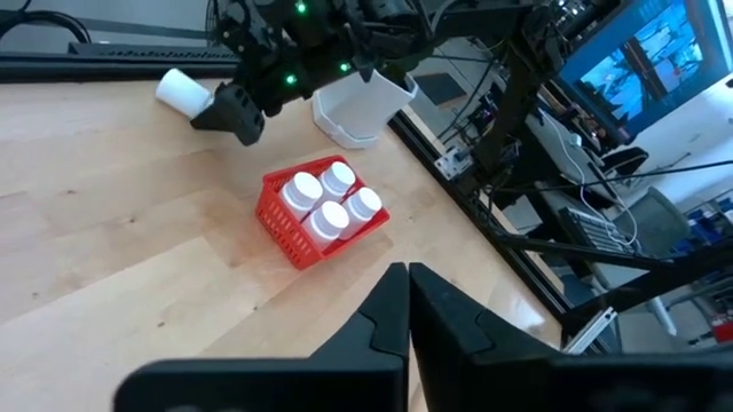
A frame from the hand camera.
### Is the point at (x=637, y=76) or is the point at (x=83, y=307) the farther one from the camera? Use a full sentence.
Seen from the camera, of the point at (x=637, y=76) and the point at (x=83, y=307) the further one is the point at (x=637, y=76).

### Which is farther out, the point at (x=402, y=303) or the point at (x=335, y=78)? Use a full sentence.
Between the point at (x=402, y=303) and the point at (x=335, y=78), the greater distance from the camera belongs to the point at (x=335, y=78).

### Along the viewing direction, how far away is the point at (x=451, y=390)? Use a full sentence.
The estimated depth of the point at (x=451, y=390) from the camera is 6.6 cm.

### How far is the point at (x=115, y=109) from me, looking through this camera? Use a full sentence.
The point at (x=115, y=109) appears at a camera distance of 39.1 cm.

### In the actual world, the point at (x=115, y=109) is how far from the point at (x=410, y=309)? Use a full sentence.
The actual distance between the point at (x=115, y=109) and the point at (x=410, y=309) is close to 43.8 cm.

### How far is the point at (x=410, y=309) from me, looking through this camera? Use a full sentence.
Along the camera's viewing axis, the point at (x=410, y=309) is 8.0 cm out.

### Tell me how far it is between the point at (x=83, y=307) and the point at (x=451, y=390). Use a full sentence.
The real-world distance between the point at (x=83, y=307) and the point at (x=451, y=390) is approximately 31.2 cm.

